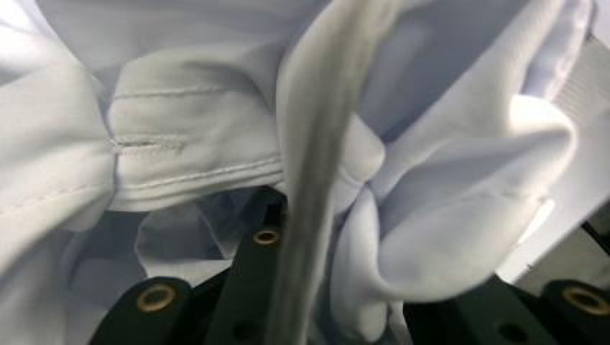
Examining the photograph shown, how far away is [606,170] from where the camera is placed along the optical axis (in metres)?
0.348

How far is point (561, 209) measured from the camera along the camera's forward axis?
330 mm

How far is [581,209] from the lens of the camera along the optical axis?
0.333 m

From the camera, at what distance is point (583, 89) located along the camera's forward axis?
349 millimetres

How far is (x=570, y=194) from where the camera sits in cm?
33.5

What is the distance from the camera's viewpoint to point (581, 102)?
1.145 ft

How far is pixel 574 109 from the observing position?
348mm

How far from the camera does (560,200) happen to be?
1.087 ft

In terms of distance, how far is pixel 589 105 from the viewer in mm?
350
